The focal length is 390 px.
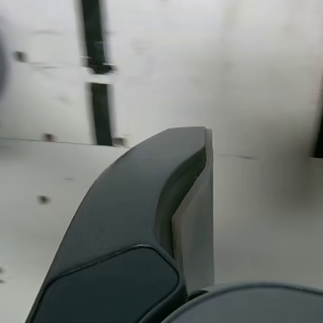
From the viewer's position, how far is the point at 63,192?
37.5 centimetres

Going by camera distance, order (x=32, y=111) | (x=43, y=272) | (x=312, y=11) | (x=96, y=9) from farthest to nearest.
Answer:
1. (x=43, y=272)
2. (x=32, y=111)
3. (x=96, y=9)
4. (x=312, y=11)

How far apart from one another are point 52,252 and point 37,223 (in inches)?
1.44

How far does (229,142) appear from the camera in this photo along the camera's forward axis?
32.5 centimetres

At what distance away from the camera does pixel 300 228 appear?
0.349 metres

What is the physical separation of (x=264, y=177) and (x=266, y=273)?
0.355ft

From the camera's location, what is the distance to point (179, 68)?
0.307m

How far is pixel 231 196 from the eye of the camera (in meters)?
0.345

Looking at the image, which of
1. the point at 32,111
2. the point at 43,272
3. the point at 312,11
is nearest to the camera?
the point at 312,11

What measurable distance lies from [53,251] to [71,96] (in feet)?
0.559

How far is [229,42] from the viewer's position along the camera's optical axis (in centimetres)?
29.2

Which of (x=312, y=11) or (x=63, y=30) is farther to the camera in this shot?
(x=63, y=30)

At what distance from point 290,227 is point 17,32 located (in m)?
0.287

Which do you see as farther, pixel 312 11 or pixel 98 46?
pixel 98 46

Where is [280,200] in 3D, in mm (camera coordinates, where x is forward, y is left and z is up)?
(341, -108, -36)

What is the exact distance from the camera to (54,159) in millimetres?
361

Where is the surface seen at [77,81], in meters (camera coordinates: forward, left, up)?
(0.326, 0.068, 0.065)

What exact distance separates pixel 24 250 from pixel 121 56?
23.3 centimetres

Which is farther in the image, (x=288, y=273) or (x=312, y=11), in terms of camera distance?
(x=288, y=273)

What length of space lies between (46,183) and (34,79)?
9.8 centimetres

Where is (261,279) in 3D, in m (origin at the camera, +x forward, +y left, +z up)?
(0.380, -0.102, -0.120)

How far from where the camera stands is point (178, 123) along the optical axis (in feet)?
1.069

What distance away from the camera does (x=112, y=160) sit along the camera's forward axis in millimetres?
352
